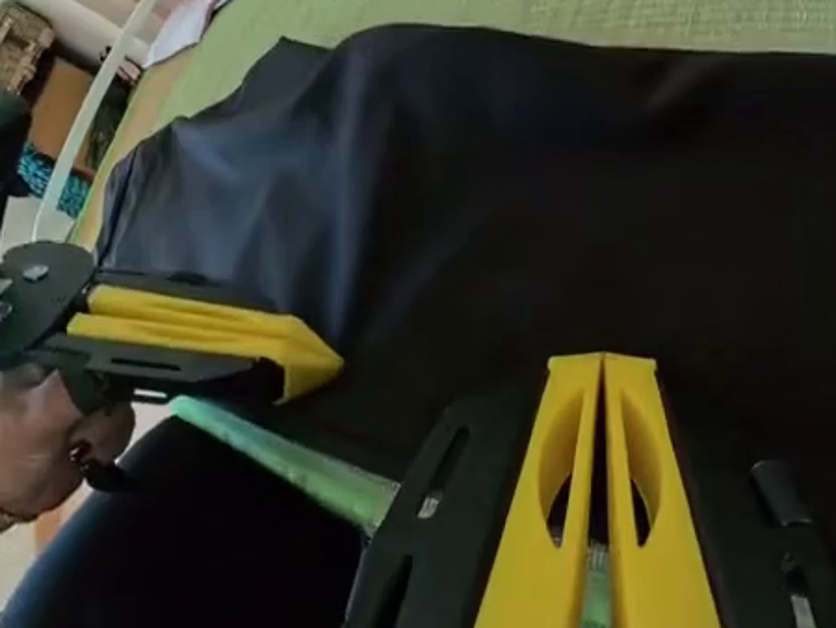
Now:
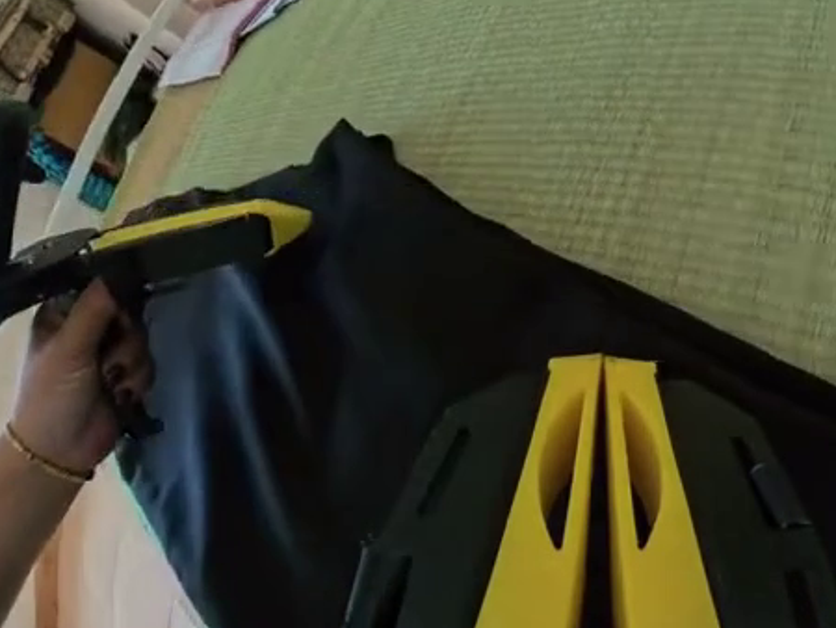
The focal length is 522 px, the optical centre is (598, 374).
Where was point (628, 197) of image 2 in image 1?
[456, 10]
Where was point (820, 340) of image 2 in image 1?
[549, 35]
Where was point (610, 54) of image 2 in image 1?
out of view
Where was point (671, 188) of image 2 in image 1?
out of view
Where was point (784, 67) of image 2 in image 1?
out of view
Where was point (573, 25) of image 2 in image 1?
out of view
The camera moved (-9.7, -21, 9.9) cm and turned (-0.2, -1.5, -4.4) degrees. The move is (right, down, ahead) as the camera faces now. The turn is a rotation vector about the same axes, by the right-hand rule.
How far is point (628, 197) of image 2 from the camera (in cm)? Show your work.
Same point in image 1: (456, 10)
Lens distortion: too large to triangulate
Depth by eye ≈ 25.0 cm
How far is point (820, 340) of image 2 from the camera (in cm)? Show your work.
Same point in image 1: (549, 35)
Lens distortion: too large to triangulate
Depth by eye ≈ 20.0 cm
